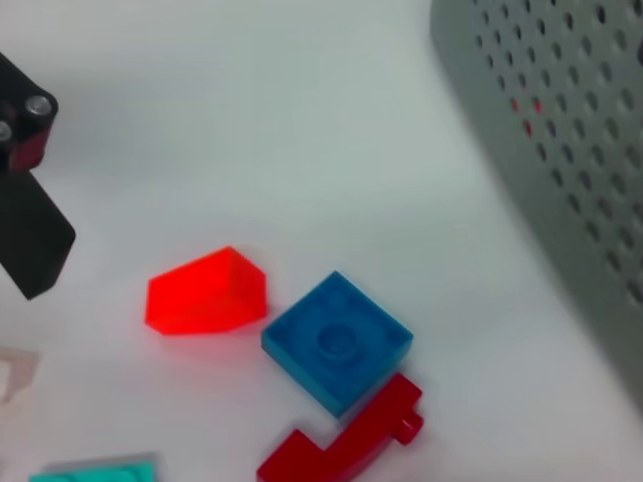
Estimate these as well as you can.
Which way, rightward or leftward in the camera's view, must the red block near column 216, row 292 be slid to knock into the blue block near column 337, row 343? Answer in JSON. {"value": "rightward"}
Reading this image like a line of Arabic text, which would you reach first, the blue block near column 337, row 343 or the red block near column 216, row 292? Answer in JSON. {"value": "the blue block"}
